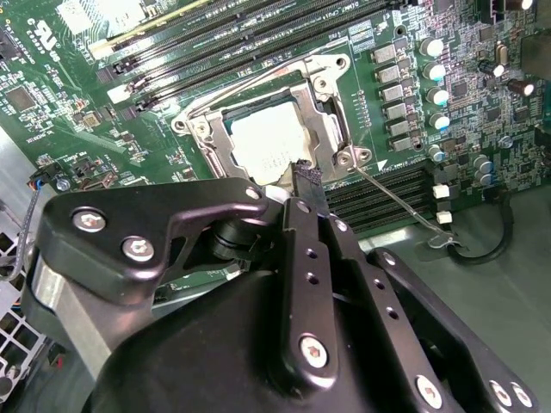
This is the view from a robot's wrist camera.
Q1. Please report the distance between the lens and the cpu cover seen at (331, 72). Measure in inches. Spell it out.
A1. Seven inches

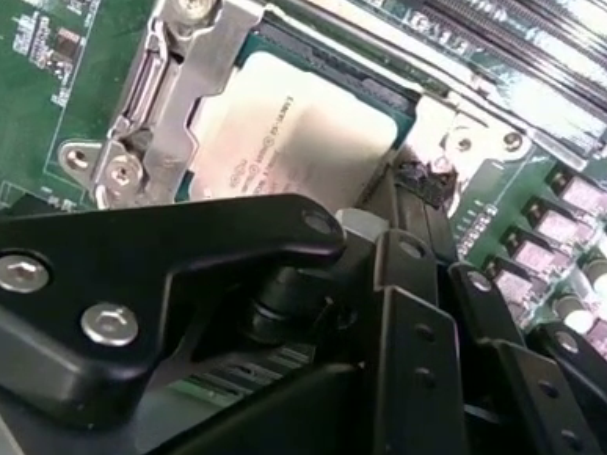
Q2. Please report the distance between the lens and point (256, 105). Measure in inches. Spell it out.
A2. Six inches

